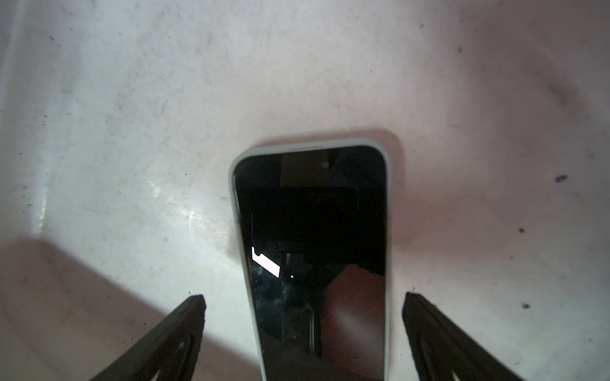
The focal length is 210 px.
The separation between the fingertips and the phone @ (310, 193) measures 4.9 cm.
